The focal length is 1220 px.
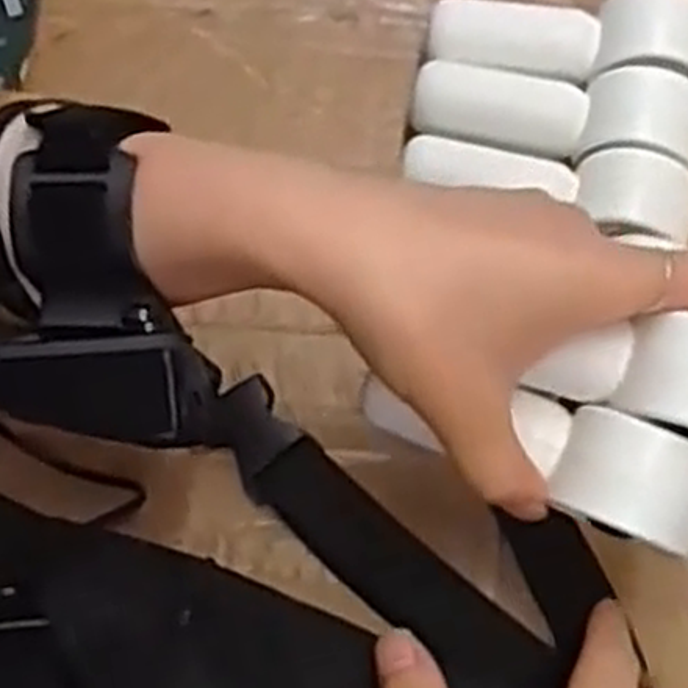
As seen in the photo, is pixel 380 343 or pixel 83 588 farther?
pixel 83 588

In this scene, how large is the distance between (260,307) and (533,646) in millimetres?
160

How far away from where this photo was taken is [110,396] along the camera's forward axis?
0.357 metres

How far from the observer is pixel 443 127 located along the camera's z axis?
47.1 cm

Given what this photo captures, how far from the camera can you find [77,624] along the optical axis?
1.218ft

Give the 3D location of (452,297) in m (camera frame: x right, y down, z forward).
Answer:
(0.030, -0.012, 0.338)

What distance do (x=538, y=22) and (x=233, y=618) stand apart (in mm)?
261

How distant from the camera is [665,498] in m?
0.348

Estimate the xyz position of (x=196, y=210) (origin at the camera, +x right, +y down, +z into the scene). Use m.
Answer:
(-0.040, -0.036, 0.339)

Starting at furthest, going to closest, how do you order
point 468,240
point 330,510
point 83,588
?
1. point 330,510
2. point 83,588
3. point 468,240

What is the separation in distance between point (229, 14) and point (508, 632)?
0.905 ft

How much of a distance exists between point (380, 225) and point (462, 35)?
17.9 cm

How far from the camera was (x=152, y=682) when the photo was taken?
1.157 ft

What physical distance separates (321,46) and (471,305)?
0.700 ft

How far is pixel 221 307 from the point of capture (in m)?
0.462

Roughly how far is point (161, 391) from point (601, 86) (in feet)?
0.732

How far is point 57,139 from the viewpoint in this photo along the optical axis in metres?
0.346

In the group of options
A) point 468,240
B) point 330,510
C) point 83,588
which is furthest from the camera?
point 330,510

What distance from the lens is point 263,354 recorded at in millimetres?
466

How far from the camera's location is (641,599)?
0.427 meters

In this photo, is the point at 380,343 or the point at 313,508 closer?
the point at 380,343

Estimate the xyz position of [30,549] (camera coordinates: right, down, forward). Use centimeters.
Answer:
(-10.5, 6.9, 40.8)
